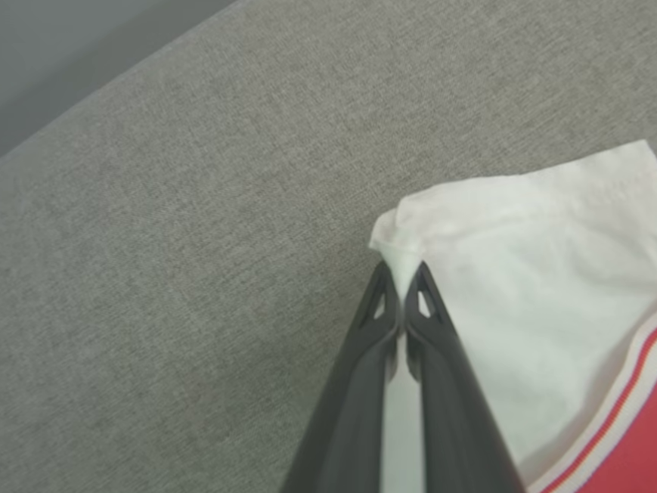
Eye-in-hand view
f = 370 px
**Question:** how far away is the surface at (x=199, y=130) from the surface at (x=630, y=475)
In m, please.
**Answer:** Around 0.205m.

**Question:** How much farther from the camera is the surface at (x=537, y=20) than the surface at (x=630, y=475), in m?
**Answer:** It's 0.023m farther away.

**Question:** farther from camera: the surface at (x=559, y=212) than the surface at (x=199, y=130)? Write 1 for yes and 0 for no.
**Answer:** 0

